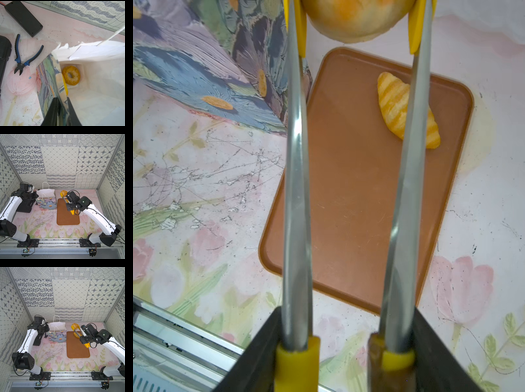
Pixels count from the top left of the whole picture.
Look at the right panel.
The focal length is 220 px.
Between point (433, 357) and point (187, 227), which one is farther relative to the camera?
point (187, 227)

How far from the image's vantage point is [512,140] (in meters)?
0.349

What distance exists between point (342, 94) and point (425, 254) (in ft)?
0.947

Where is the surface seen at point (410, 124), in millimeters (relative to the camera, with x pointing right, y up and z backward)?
(29, 24, -76)

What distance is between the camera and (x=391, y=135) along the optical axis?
36.8cm

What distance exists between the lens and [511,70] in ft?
1.172

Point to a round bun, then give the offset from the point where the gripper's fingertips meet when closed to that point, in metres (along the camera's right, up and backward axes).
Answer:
[357, 20], offset (0.006, 0.118, 0.005)

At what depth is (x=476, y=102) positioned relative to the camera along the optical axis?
1.184ft

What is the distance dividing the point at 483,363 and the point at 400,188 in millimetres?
414

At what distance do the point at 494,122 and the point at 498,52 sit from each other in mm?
119

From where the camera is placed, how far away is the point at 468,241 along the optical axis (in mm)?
346

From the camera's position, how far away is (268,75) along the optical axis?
0.251m

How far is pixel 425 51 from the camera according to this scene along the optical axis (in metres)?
0.079

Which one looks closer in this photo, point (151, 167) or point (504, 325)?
point (504, 325)

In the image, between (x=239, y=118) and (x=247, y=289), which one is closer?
(x=239, y=118)

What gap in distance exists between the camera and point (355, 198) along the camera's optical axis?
1.204ft

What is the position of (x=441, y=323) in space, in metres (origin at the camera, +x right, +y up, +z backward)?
(0.180, -0.189, -0.342)

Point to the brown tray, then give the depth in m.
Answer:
[354,221], 0.364 m

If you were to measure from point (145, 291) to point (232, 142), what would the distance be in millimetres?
280
